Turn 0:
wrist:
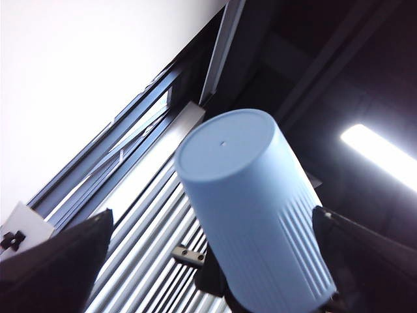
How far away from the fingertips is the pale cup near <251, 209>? about 4.0 centimeters
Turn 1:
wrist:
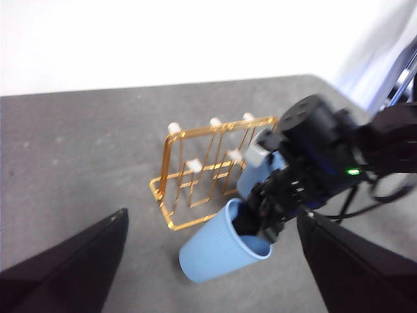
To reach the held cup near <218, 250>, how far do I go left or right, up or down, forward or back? 0.7 centimeters right, then 16.7 centimeters down, then 18.9 centimeters forward
